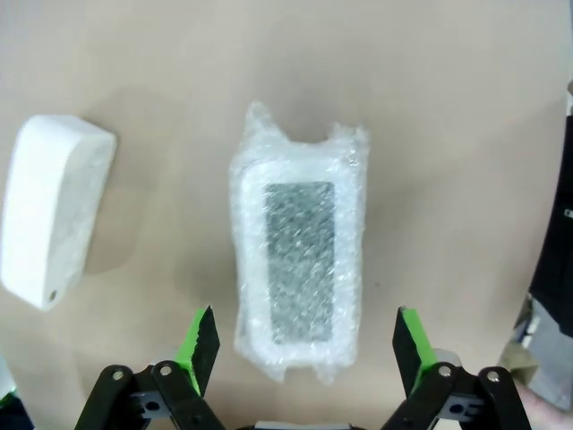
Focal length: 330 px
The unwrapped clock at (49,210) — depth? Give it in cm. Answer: 16.3 cm
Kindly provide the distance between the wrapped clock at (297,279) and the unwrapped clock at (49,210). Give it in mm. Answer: 163 mm
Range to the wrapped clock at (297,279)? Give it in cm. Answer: 19.7 cm
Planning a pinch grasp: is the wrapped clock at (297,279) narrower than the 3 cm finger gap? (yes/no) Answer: no
